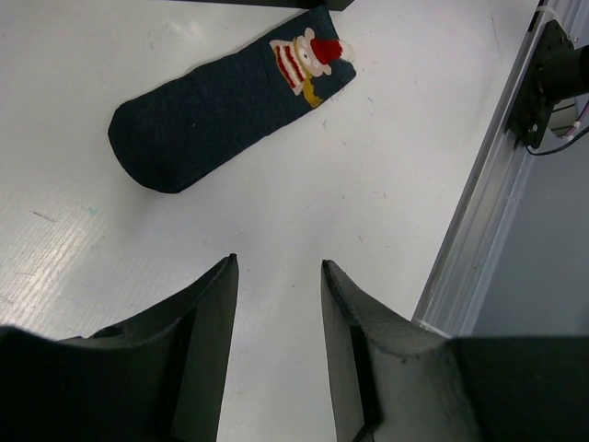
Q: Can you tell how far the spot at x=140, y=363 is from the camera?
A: The depth is 56mm.
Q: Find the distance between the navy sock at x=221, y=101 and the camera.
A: The navy sock at x=221, y=101 sits about 316mm away.
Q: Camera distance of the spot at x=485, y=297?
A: Looks like 488mm.
